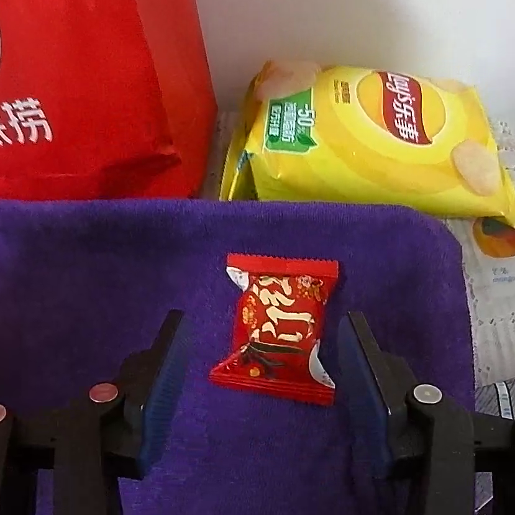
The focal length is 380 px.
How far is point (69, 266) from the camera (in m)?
0.207
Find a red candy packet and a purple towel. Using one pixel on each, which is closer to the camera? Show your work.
Red candy packet: at (273, 356), depth ≈ 15.9 cm
Purple towel: at (259, 507), depth ≈ 13.2 cm
Comparison: 13.2 < 15.9
Closer to the camera: purple towel
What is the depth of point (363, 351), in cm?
9.0
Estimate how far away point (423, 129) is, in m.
0.215
